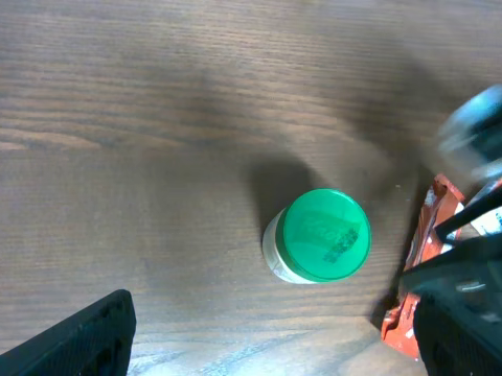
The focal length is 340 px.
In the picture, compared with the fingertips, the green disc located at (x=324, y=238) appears higher.
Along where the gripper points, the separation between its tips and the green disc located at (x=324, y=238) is 12.7 cm.
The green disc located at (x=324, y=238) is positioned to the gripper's right.
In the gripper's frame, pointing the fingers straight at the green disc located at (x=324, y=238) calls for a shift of 3.7 cm to the right and 6.3 cm down.
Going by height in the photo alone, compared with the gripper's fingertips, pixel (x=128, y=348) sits lower.
